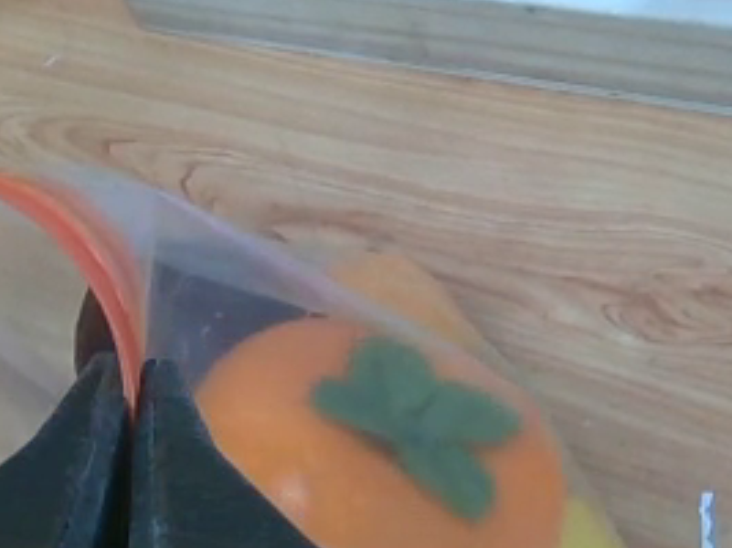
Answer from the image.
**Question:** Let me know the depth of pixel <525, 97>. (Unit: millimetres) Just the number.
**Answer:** 427

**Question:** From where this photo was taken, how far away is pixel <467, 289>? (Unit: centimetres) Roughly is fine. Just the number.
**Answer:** 40

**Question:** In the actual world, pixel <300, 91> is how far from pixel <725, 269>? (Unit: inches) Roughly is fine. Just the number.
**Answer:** 7

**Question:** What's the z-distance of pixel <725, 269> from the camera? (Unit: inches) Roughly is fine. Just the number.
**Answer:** 15

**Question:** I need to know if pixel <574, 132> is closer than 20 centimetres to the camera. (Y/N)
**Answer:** N

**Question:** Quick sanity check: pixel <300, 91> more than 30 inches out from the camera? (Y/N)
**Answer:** N

